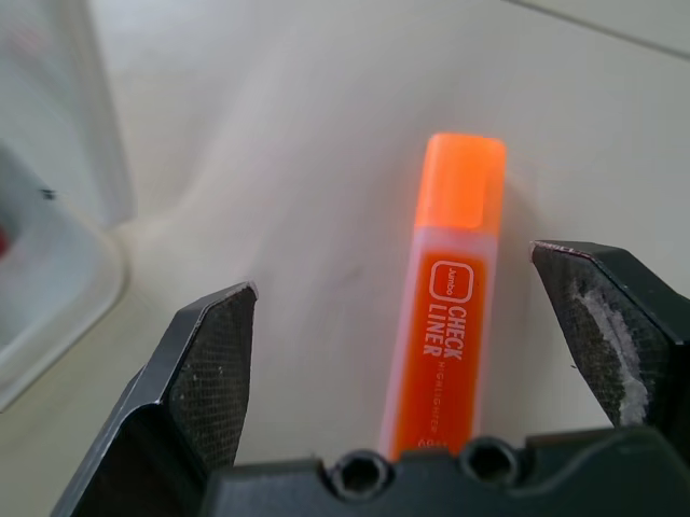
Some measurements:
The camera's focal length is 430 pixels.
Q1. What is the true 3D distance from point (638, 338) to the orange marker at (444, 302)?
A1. approx. 5.0 cm

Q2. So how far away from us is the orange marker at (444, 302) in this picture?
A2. approx. 11.1 cm

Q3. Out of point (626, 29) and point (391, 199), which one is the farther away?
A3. point (626, 29)

